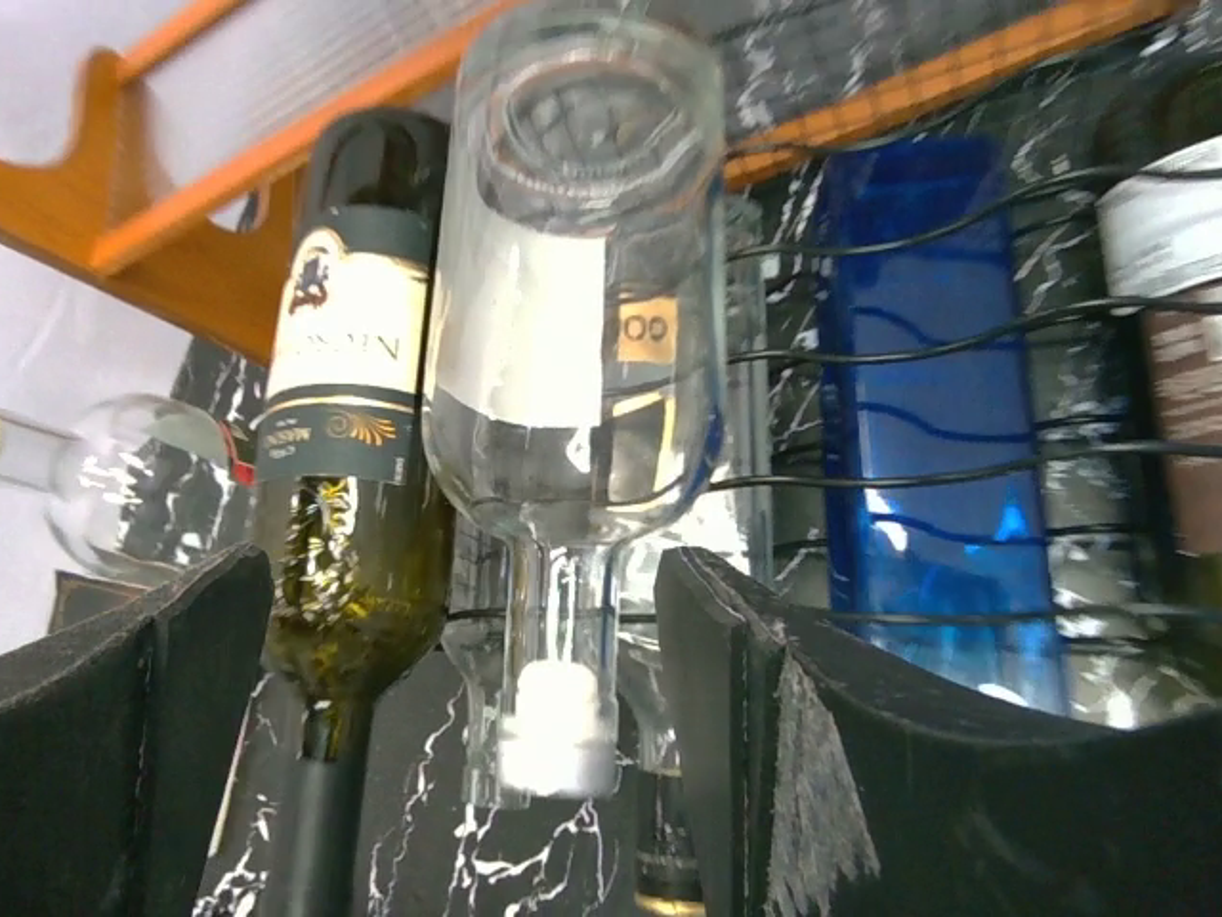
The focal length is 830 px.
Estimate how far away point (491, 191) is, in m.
0.25
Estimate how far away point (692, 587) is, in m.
0.13
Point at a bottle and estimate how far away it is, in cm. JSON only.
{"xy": [352, 511], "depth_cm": 26.9}
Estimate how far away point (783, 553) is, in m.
0.36
